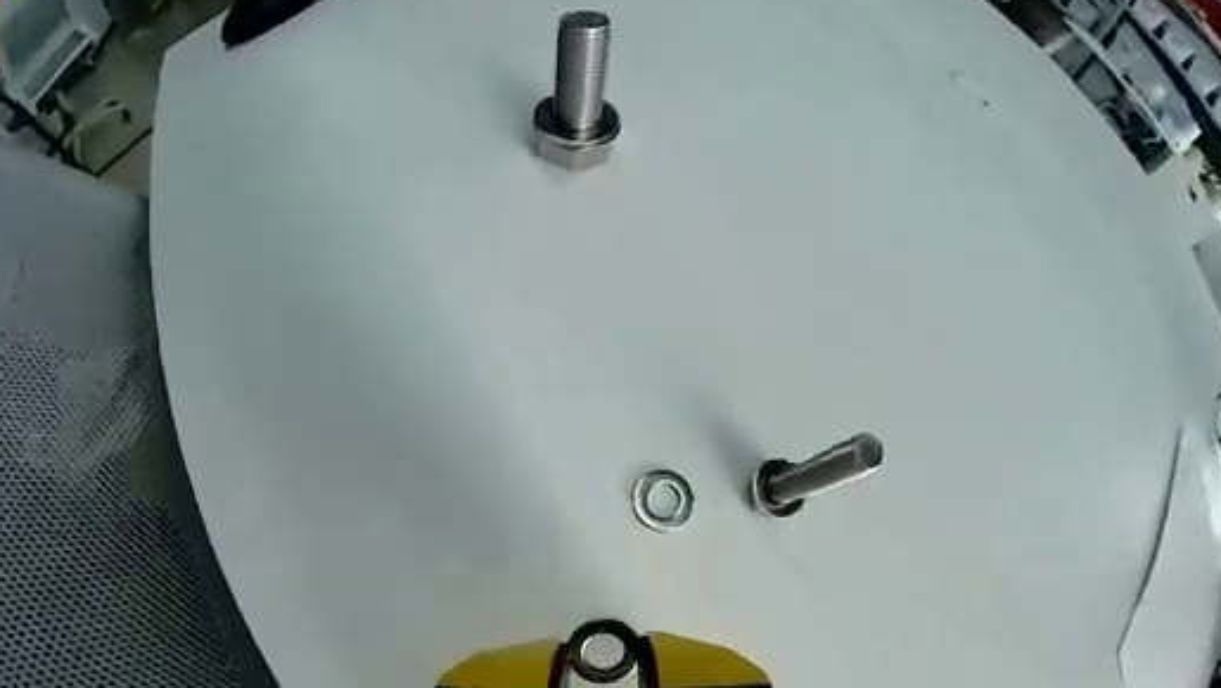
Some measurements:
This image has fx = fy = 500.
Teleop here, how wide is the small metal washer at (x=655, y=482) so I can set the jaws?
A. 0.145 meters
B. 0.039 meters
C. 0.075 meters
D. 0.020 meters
D.
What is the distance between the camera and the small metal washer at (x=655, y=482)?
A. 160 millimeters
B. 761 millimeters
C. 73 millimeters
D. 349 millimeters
A.
